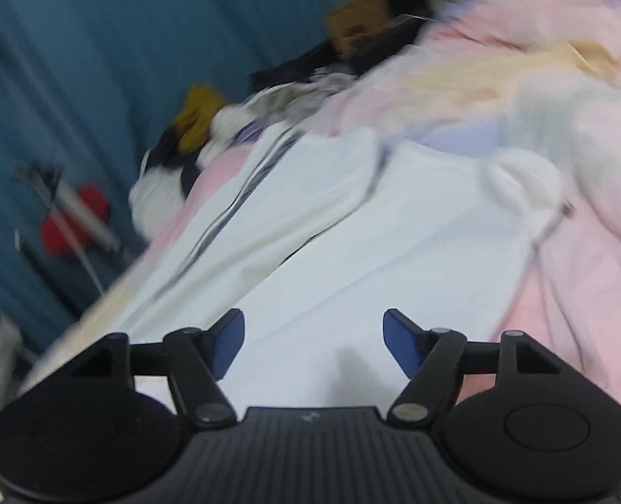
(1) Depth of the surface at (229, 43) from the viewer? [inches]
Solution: It's about 57.6 in away.
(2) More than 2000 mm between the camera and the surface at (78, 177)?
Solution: no
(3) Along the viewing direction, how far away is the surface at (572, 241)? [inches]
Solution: About 8.8 in from the camera.
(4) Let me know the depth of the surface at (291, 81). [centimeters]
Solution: Around 132.7 cm.
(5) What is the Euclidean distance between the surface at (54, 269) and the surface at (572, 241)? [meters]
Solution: It comes to 2.031 m.
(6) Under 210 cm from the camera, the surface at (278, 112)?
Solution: yes
